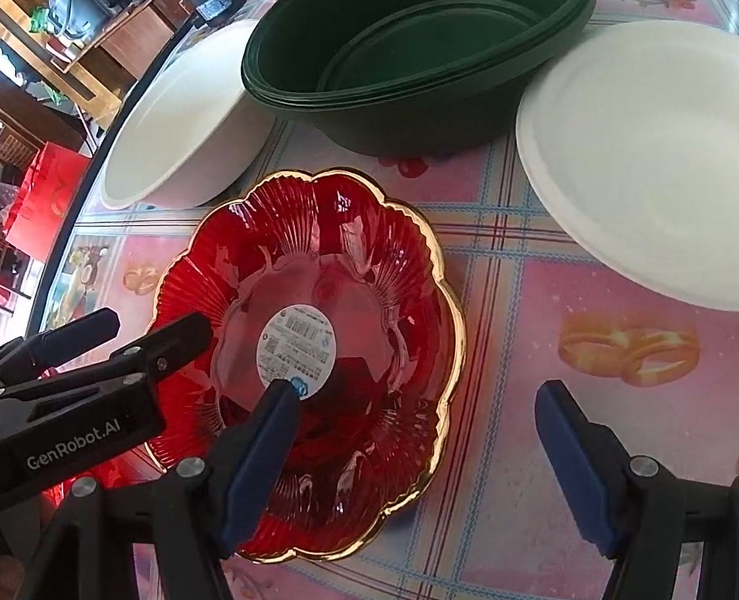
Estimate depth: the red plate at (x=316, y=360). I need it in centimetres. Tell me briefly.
About 16.9 cm from the camera.

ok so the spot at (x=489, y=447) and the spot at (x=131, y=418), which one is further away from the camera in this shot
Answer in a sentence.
It would be the spot at (x=489, y=447).

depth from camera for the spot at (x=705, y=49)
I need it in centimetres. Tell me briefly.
Estimated at 9.3 cm.

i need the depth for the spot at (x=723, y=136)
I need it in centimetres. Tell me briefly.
Somewhere near 10.8 cm.

